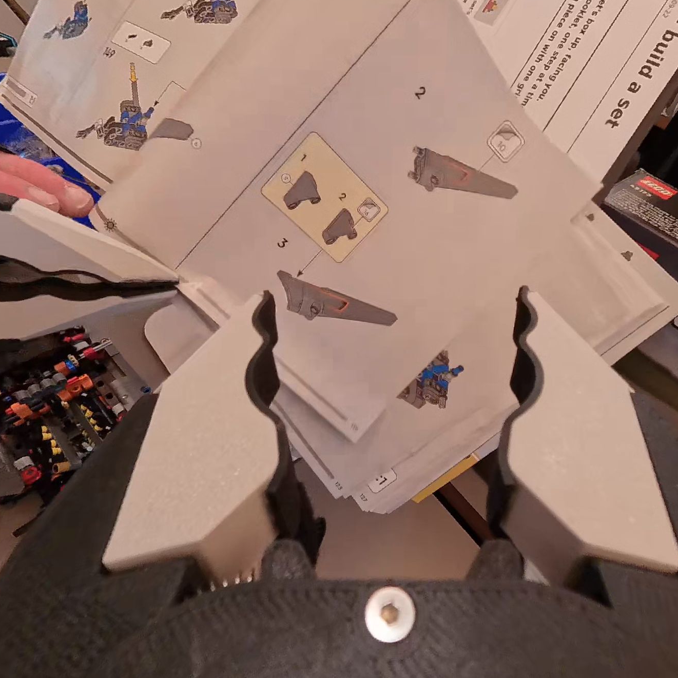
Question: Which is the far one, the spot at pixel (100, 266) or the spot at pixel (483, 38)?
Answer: spot at pixel (483, 38)

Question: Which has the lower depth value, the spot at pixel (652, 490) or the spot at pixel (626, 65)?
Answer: spot at pixel (652, 490)

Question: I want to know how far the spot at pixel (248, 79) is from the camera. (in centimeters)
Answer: 18.0

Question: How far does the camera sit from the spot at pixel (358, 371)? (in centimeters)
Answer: 22.7

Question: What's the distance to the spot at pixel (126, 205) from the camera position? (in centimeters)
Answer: 21.5

